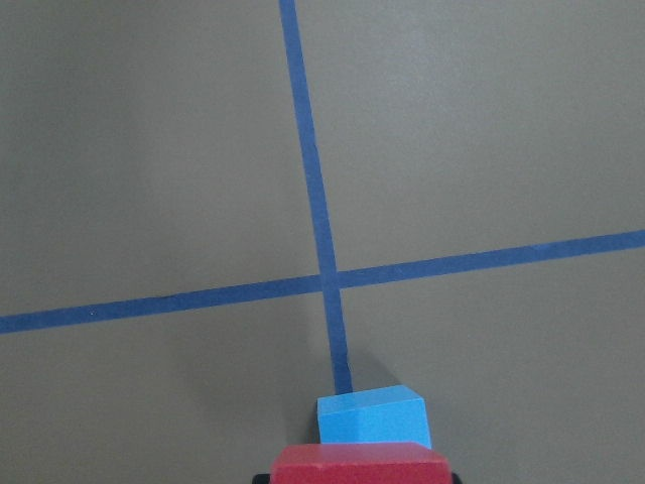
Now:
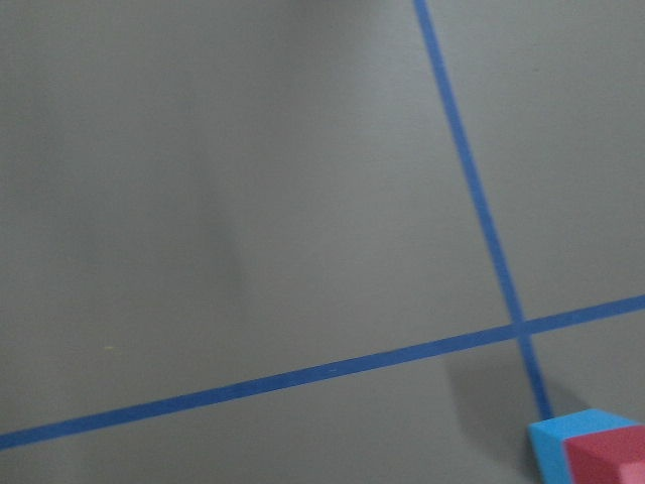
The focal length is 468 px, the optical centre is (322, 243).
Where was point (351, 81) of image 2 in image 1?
out of view
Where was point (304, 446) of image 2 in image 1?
[12, 402]
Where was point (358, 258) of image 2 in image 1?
[121, 172]
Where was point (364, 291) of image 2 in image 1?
[122, 214]
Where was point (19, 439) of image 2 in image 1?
out of view
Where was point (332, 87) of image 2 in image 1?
out of view
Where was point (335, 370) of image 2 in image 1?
[67, 310]
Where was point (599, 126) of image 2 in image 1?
[456, 37]
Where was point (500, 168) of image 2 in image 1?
[321, 78]
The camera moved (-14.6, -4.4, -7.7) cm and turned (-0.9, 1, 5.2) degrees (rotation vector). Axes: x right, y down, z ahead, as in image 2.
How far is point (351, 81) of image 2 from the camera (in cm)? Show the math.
In image 1: out of view, so can't triangulate
Depth by eye ≈ 35.5 cm
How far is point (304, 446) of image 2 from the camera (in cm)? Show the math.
In image 1: (12, 402)
Lens distortion: small
Without the rotation = (12, 402) rotated by (0.9, -1, -5.2) degrees = (17, 424)
Disparity in x = 17 - 304 = -287 px
Pixels from centre = 17 - 322 = -305 px
Depth = (focal length * move right - pixels from centre * move ahead) / disparity = (468 * (-14.6) - (-305) * (-7.7)) / (-287) = (-6832.8 - 2348.5) / (-287) = -9181.3 / (-287) = 32.0 cm
